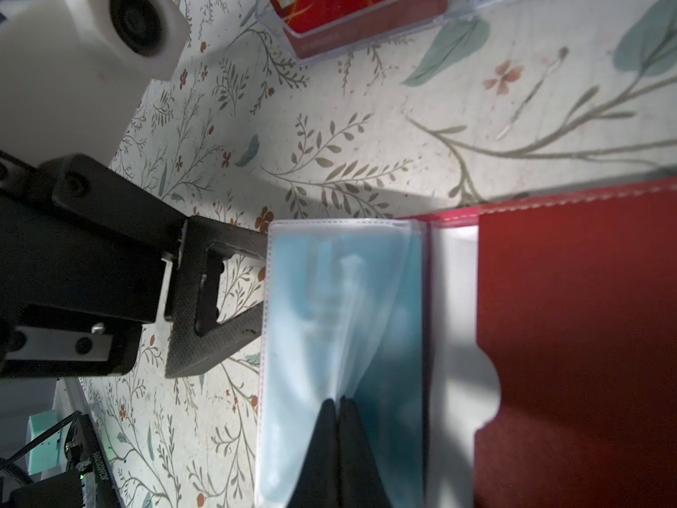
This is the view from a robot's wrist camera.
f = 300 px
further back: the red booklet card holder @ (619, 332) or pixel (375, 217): Pixel (375, 217)
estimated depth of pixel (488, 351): 8.8 cm
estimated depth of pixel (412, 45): 12.1 cm
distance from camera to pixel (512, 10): 9.8 cm
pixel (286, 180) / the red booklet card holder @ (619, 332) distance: 14.9 cm
